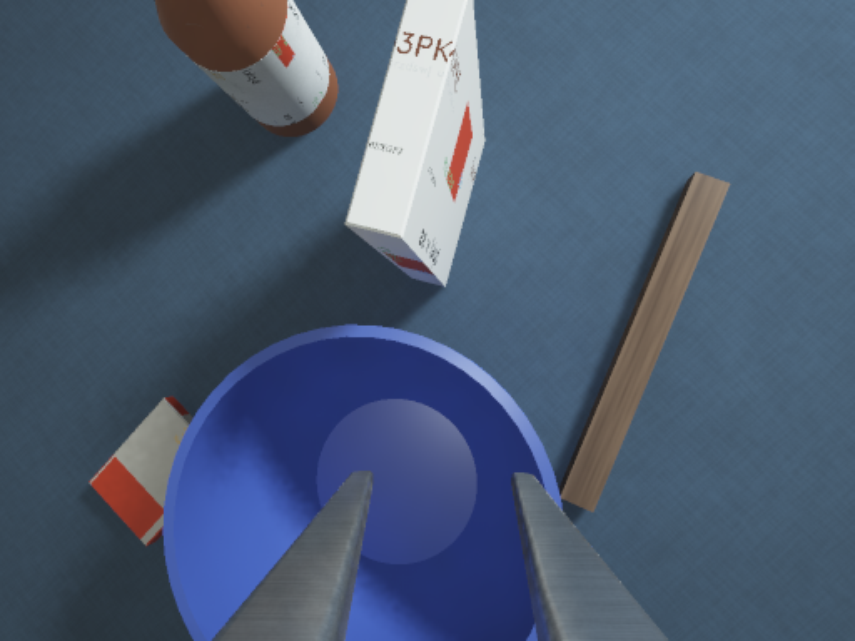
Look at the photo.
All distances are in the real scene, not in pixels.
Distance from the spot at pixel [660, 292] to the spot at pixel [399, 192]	14.9 centimetres
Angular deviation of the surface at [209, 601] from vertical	4 degrees
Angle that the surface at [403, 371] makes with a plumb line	30 degrees
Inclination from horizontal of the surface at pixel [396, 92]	0 degrees
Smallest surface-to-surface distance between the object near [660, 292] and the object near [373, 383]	2.2 centimetres
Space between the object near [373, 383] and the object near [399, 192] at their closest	2.6 centimetres
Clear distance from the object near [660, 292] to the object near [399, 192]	8.7 centimetres
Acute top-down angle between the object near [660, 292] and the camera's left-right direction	67 degrees
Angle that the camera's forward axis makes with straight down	8 degrees
